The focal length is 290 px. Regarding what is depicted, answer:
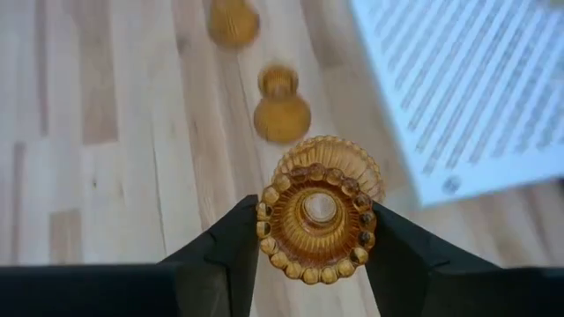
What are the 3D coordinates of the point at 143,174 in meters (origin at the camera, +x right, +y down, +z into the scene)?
(-0.166, 0.018, 0.339)

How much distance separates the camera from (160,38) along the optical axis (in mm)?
385

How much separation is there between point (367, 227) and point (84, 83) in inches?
16.64

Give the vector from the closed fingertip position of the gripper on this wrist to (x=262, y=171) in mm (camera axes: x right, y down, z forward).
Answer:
(-34, -5, 224)

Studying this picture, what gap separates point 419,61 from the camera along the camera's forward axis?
0.680 feet

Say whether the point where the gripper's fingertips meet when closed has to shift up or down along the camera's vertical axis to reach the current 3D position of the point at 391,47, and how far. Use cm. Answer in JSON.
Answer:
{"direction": "up", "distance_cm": 10.2}

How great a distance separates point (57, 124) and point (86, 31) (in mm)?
139

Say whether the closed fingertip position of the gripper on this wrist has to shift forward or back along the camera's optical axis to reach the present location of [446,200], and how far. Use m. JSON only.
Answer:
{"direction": "forward", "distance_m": 0.073}

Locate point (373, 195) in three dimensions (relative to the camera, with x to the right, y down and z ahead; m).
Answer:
(0.030, 0.012, 0.095)

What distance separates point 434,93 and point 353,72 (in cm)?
17.0

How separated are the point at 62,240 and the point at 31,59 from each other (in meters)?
0.255

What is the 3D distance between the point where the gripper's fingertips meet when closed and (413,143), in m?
0.118

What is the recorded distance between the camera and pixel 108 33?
391 millimetres

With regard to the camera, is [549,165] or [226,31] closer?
[549,165]

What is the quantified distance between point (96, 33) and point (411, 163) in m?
0.438

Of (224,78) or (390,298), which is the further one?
(224,78)

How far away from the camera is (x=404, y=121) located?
19.6 cm

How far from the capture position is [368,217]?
8.9 centimetres

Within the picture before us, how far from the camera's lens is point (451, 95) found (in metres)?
0.200

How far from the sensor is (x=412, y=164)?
0.189 meters

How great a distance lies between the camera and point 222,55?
37.3cm

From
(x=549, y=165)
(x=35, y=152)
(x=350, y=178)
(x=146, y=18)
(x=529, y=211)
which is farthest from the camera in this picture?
(x=146, y=18)

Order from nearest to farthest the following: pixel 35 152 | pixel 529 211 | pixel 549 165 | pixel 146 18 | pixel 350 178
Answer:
pixel 350 178
pixel 549 165
pixel 529 211
pixel 35 152
pixel 146 18

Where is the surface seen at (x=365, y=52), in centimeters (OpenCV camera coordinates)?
(6.3, -8.2, 21.6)

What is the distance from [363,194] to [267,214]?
3.2 centimetres

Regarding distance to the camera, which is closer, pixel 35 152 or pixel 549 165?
pixel 549 165

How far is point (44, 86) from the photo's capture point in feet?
1.229
